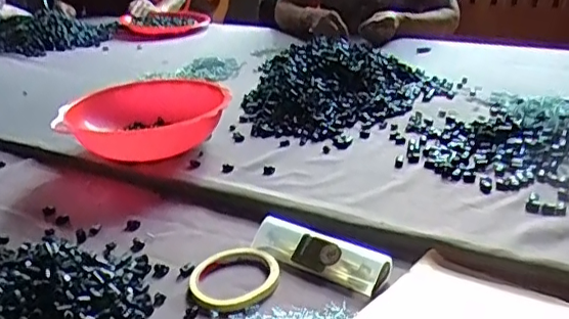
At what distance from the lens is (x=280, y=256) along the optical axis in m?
0.636

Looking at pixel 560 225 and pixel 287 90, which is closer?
pixel 560 225

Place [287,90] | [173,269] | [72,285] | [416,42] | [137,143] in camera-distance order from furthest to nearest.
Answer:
[416,42] > [287,90] > [137,143] > [173,269] > [72,285]

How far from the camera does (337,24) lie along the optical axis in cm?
149.4

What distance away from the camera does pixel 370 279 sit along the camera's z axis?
23.01 inches

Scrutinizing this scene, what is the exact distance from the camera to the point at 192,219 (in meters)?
0.743

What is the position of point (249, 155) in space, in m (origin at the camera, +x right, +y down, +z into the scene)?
(-0.052, -0.005, 0.868)

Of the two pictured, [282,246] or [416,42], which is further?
[416,42]

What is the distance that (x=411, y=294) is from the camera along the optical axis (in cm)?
58.6

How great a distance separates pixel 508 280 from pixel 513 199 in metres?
0.153

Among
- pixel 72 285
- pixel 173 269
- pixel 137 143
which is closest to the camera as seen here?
pixel 72 285

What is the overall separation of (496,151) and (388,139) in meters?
0.166

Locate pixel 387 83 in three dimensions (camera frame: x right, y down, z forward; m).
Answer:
(0.197, -0.146, 1.127)

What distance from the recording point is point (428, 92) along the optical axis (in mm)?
1109

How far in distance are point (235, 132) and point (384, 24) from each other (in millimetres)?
816

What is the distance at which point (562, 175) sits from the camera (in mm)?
778

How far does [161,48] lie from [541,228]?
1.240 meters

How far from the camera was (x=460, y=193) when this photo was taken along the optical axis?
2.385 feet

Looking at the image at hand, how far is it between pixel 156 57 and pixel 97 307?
1.130 m

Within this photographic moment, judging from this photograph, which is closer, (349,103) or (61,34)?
(349,103)

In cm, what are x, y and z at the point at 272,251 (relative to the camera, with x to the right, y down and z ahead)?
(-1.3, 10.0, 64.2)

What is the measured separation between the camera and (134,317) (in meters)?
0.550

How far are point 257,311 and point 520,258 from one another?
27.0 centimetres
